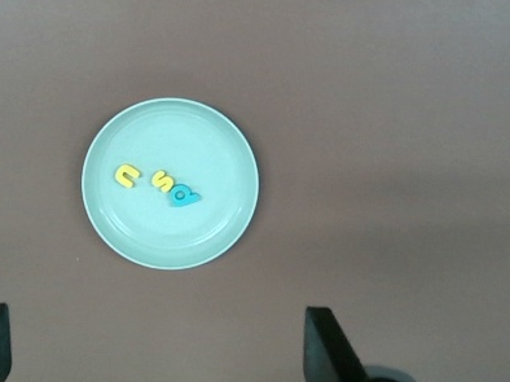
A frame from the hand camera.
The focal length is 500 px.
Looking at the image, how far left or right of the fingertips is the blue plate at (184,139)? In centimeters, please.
right: 0.3 cm
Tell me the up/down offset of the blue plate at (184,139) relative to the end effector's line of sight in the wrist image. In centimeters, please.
up: 0.8 cm
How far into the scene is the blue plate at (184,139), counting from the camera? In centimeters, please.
57.5 cm
